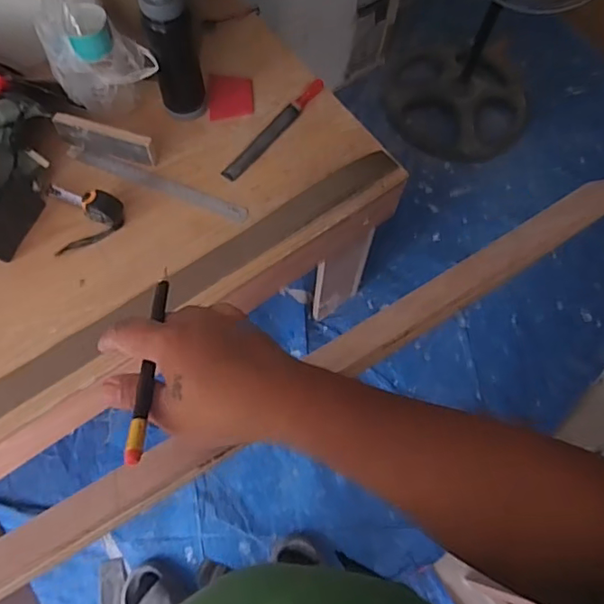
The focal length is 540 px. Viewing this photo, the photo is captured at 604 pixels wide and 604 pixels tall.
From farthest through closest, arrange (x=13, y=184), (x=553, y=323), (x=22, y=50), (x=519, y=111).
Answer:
(x=519, y=111) → (x=553, y=323) → (x=22, y=50) → (x=13, y=184)

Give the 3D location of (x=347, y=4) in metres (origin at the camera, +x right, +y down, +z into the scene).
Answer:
(0.133, -0.871, 1.460)

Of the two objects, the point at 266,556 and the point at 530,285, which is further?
the point at 530,285

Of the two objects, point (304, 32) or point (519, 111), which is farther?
point (519, 111)

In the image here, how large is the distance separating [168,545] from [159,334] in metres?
1.108

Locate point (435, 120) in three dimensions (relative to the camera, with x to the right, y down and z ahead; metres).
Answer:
(0.438, -0.601, 1.691)

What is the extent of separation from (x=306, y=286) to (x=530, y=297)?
64.1 cm

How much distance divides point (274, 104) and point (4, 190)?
1.586 feet

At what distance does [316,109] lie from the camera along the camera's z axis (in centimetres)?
97.4

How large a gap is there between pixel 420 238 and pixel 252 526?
2.901ft

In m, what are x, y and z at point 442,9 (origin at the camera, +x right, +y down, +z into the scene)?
(0.484, -1.012, 1.723)

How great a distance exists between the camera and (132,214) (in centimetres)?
88.8

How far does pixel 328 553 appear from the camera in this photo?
4.321 feet

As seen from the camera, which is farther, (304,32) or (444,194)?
(444,194)

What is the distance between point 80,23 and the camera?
765 mm

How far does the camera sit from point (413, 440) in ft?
1.127

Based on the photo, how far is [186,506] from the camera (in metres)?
1.324

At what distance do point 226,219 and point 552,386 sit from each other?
3.495 ft

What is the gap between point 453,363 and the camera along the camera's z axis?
4.878 ft

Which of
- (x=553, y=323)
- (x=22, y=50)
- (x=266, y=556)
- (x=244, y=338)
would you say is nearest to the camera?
(x=244, y=338)

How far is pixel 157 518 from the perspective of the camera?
131.9cm

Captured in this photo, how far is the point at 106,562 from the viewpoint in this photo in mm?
1308

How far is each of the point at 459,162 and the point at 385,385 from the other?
0.799m
